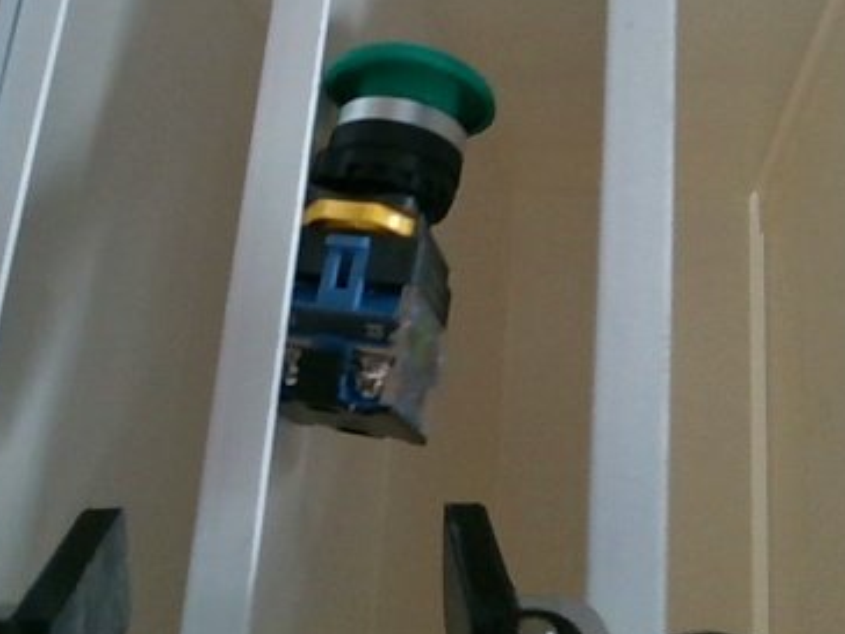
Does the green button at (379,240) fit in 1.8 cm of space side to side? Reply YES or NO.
NO

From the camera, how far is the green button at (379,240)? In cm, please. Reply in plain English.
The green button at (379,240) has a depth from the camera of 17.4 cm.

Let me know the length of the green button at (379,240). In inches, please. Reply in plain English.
In real life, the green button at (379,240) is about 3.1 in long.

